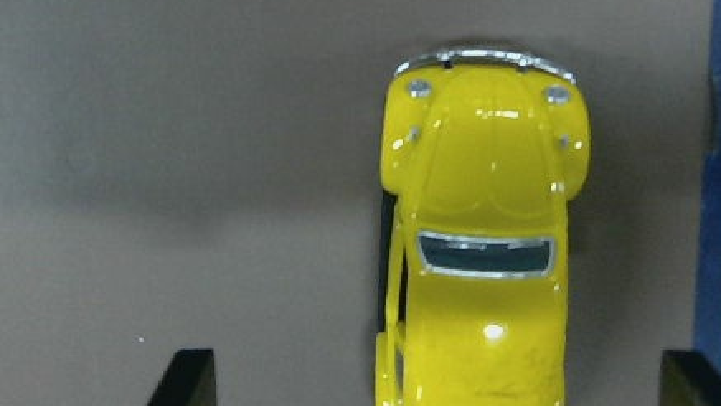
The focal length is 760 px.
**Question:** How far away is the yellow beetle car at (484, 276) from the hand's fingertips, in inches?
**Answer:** 0.9 inches

